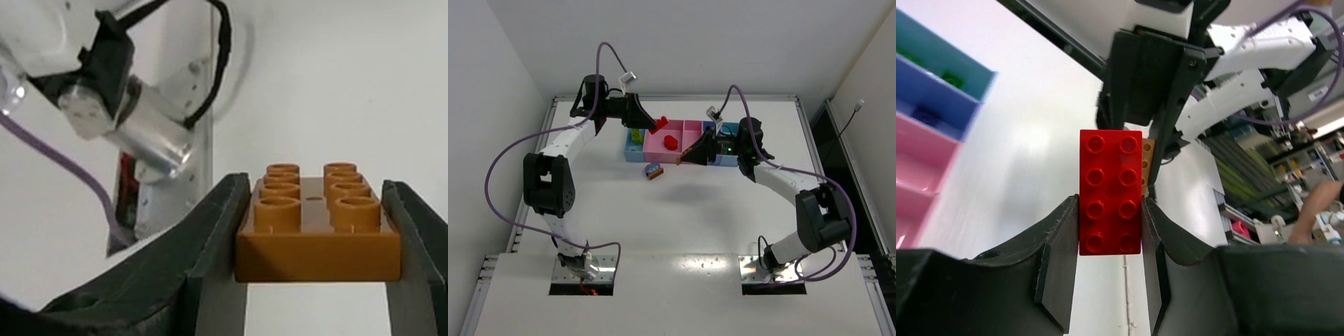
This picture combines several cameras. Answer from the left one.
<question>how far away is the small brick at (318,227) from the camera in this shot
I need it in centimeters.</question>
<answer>11.8 cm.</answer>
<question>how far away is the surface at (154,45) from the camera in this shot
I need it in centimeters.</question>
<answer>75.2 cm.</answer>
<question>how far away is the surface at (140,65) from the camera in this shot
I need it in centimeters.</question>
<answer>75.0 cm.</answer>
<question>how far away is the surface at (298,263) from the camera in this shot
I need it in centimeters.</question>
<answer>11.3 cm.</answer>
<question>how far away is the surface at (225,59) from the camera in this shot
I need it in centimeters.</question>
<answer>57.5 cm.</answer>
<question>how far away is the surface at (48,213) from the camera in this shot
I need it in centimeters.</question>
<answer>73.0 cm.</answer>
